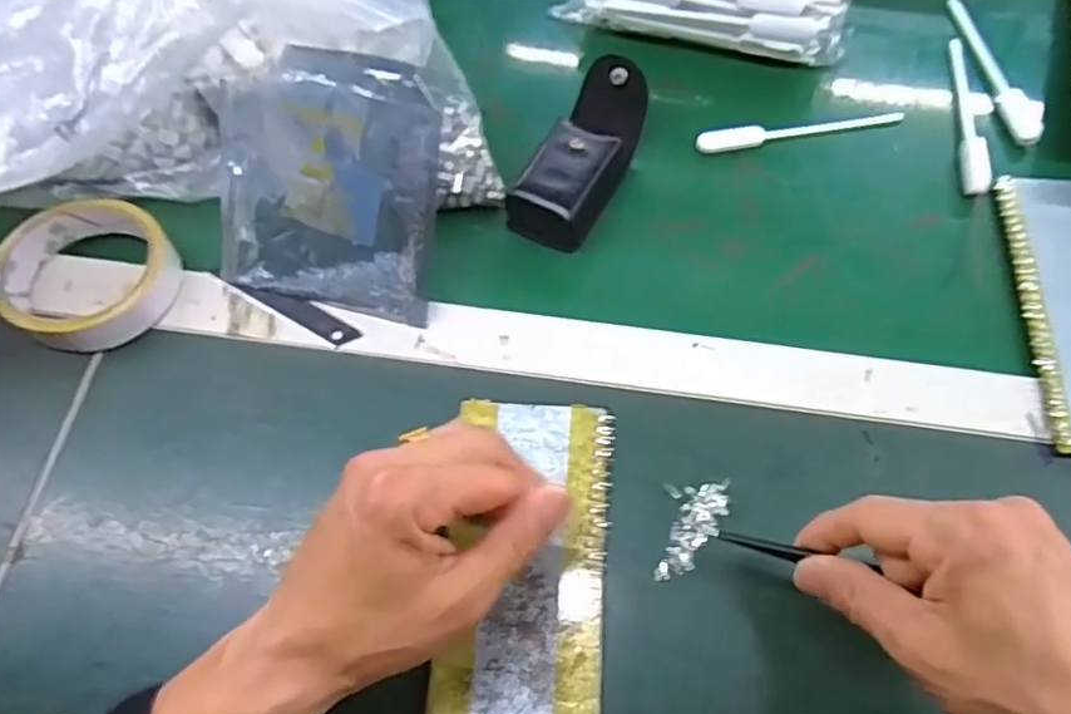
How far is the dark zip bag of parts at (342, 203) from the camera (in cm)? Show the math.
Edges: (329, 49), (329, 303)
Physical size ≈ 14.0 cm
Size in pixels = 303 − 49 = 254 px
Focal length ≈ 710 px
Depth = focal length × physical size ÷ size in pixels = 710 × 14.0 ÷ 254 = 39.1 cm
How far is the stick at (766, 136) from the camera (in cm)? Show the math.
Edges: (694, 145), (904, 115)
Physical size ≈ 14.6 cm
Size in pixels = √((904 − 694)² + (145 − 115)²) = 212 px
Depth = focal length × physical size ÷ size in pixels = 710 × 14.6 ÷ 212 = 48.9 cm
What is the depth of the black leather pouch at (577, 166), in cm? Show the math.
Edges: (641, 70), (530, 240)
Physical size ≈ 12.8 cm
Size in pixels = √((641 − 530)² + (240 − 70)²) = 203 px
Depth = focal length × physical size ÷ size in pixels = 710 × 12.8 ÷ 203 = 44.8 cm
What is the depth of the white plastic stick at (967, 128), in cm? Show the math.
Edges: (958, 38), (976, 197)
Physical size ≈ 11.0 cm
Size in pixels = √((976 − 958)² + (197 − 38)²) = 160 px
Depth = focal length × physical size ÷ size in pixels = 710 × 11.0 ÷ 160 = 48.8 cm
